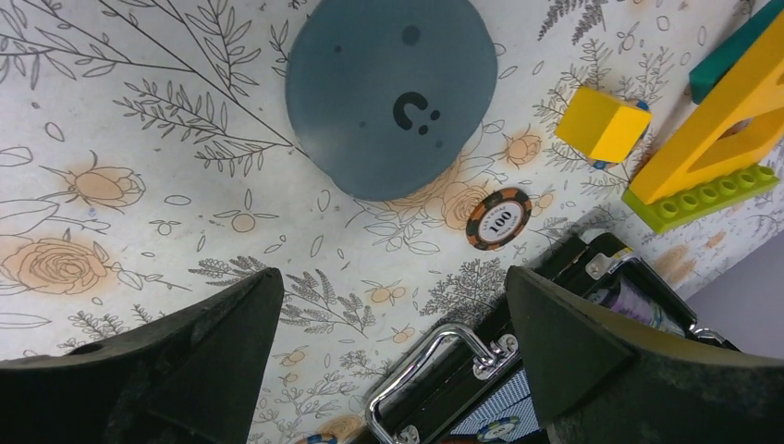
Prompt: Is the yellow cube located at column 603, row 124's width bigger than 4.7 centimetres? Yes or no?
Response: No

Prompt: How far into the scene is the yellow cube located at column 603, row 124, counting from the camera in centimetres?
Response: Close to 17 centimetres.

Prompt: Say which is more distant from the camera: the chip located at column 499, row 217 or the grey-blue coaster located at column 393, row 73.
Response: The chip, it's more distant.

